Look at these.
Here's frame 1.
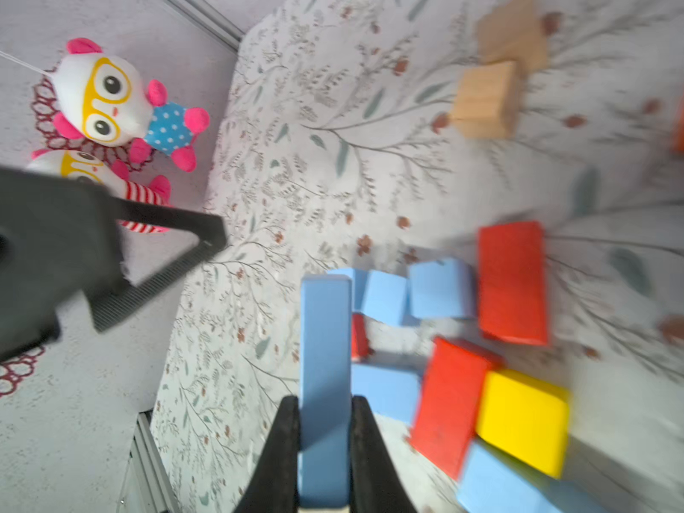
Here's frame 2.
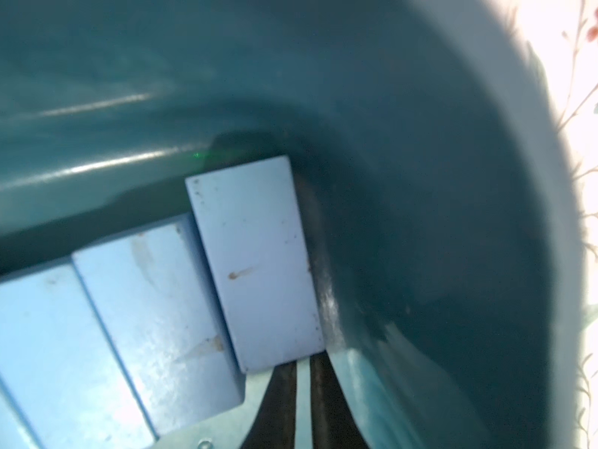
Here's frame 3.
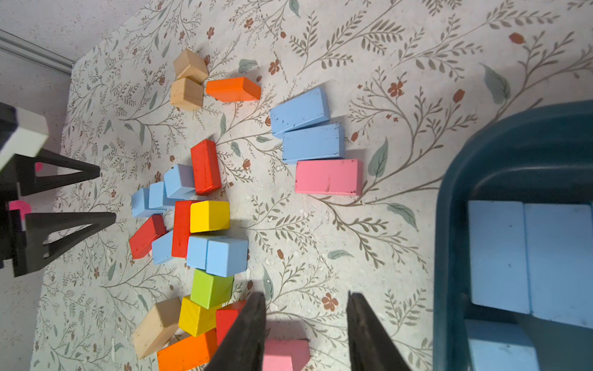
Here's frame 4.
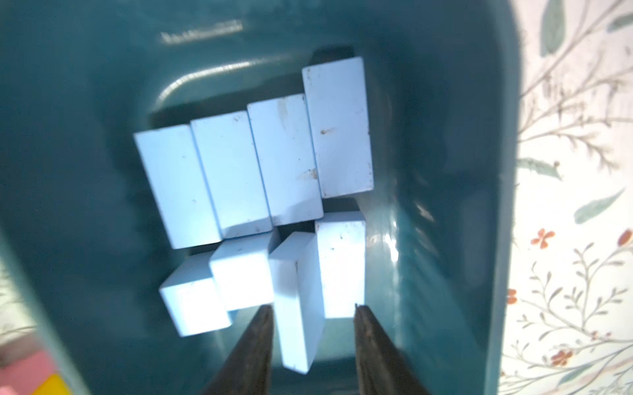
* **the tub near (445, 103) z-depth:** 8 centimetres
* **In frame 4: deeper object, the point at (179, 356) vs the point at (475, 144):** the point at (179, 356)
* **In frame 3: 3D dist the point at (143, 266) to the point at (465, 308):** 39 centimetres
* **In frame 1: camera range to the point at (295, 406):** 9 centimetres
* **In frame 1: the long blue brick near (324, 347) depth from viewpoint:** 8 centimetres
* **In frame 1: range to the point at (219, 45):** 55 centimetres
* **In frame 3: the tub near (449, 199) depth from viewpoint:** 12 centimetres
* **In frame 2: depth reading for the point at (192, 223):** 7 centimetres
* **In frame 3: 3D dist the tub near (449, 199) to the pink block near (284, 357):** 17 centimetres
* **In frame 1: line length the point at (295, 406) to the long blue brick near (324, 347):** 2 centimetres
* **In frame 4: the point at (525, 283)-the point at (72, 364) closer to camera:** the point at (72, 364)
